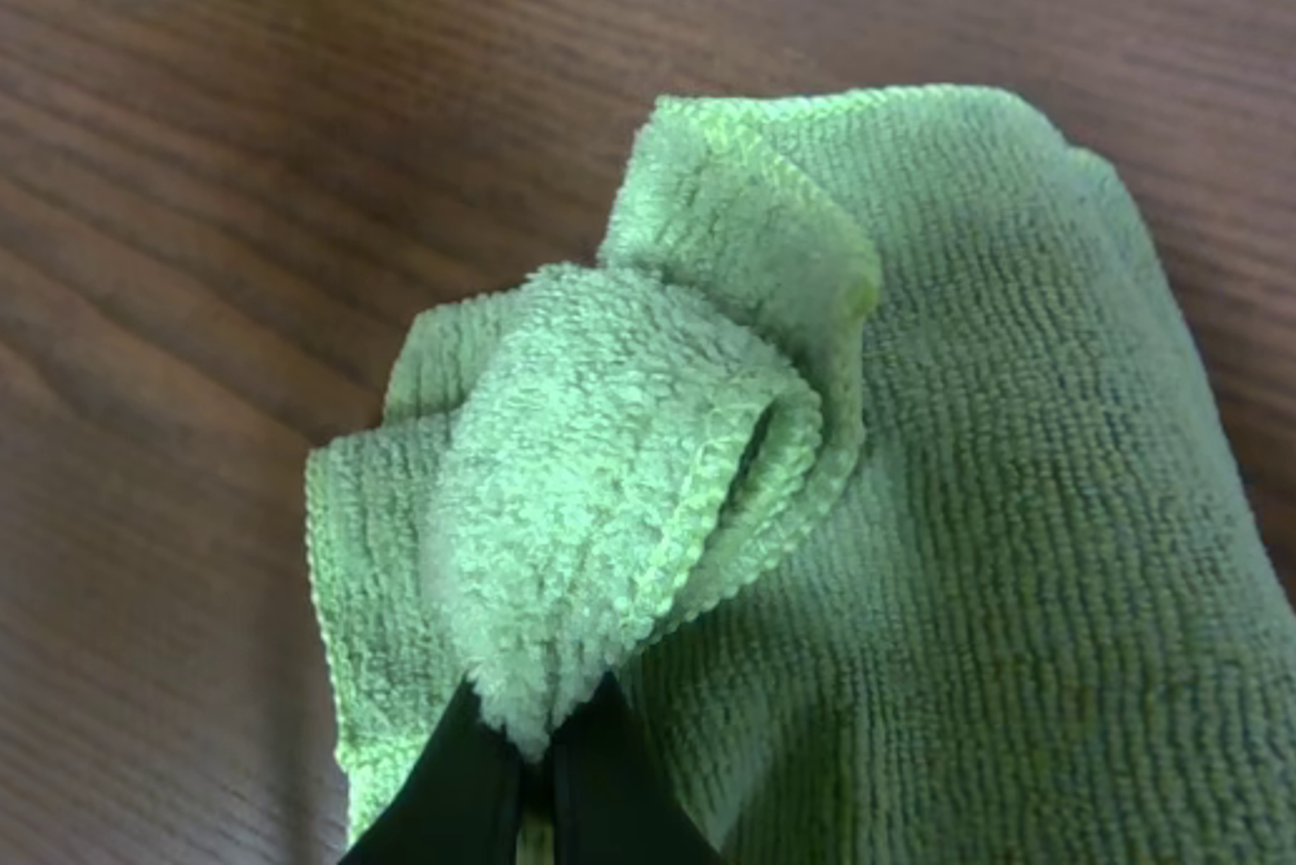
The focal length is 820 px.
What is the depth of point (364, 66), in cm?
19.0
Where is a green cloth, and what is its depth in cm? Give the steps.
Position in the image: (878, 522)
Endpoints: (309, 475), (1237, 475)
Size in the image = 1237 - 309 = 928 px
Actual size ~ 12.7 cm
Depth = focal length * actual size / size in the image = 820 * 12.7 / 928 = 11.2 cm
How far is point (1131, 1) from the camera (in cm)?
18.2
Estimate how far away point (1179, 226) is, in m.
0.164
